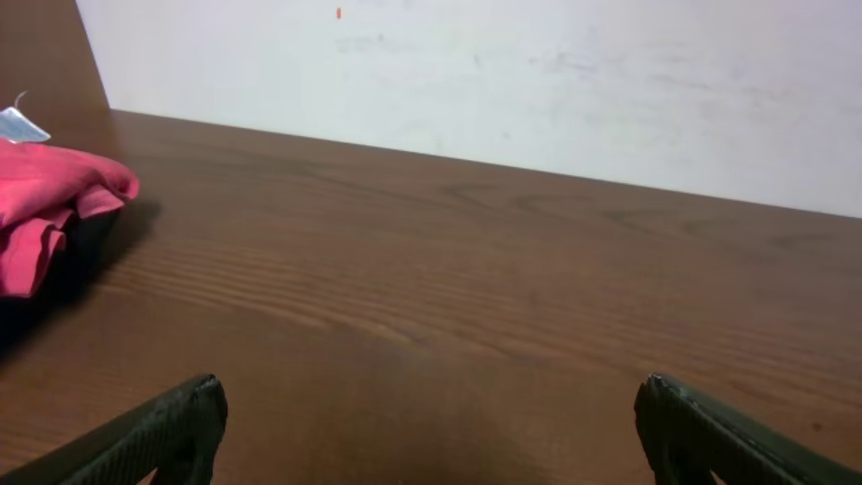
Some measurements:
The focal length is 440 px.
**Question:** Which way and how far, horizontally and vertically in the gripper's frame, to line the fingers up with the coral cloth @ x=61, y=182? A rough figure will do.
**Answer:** Left by 11 inches; down by 1 inch

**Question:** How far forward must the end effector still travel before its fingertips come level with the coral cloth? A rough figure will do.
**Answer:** 9 inches

